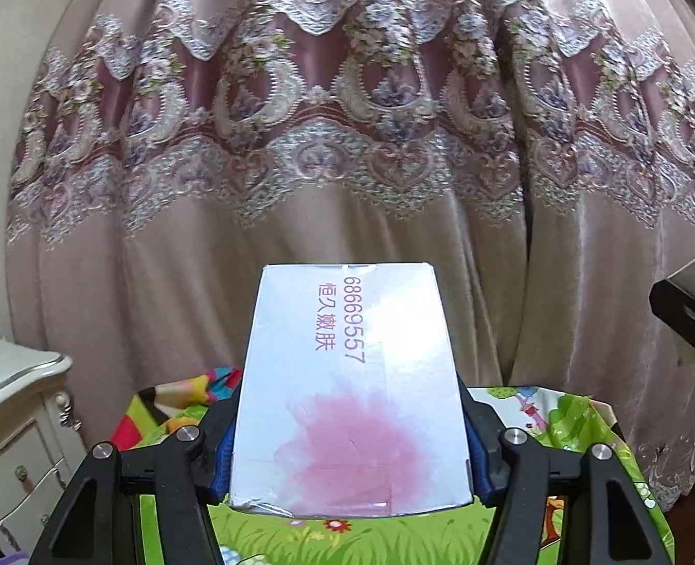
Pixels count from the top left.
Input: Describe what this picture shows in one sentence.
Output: A black gripper holds a white box with pink printing above a bright green patterned cloth, with a white cabinet to the left and ornate pinkish curtains behind.
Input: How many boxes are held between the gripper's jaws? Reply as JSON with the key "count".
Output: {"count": 1}
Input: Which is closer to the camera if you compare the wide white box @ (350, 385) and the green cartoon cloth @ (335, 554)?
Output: the wide white box
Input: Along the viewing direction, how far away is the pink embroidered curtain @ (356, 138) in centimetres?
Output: ~57.8 centimeters
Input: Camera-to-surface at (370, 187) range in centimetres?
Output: ~59.0 centimeters
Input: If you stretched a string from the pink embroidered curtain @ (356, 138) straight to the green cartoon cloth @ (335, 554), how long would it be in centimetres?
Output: ~69.1 centimeters
